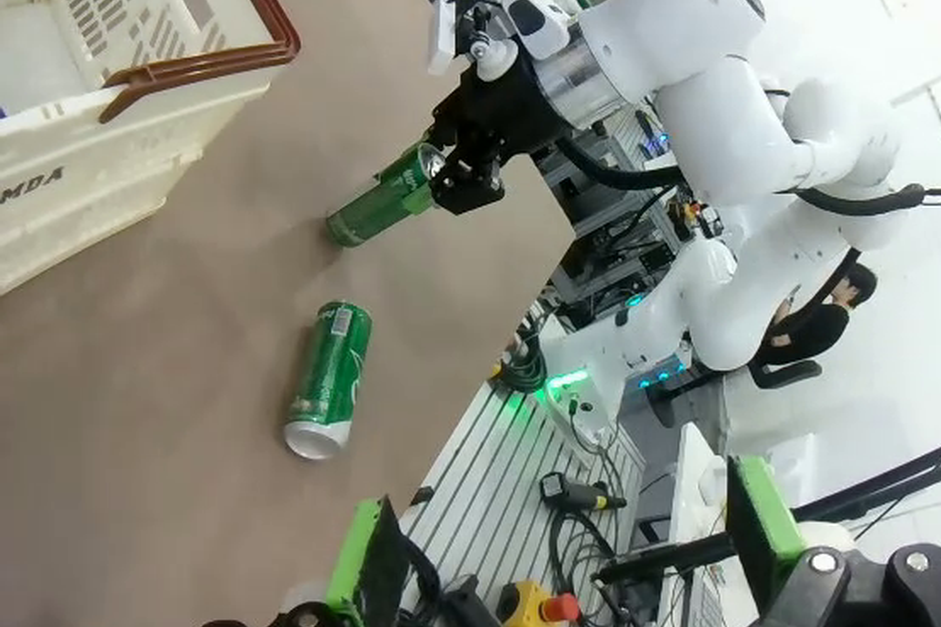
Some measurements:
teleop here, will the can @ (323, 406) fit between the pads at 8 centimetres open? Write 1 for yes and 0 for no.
1
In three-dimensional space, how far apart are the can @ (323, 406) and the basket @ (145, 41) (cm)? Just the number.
34.1
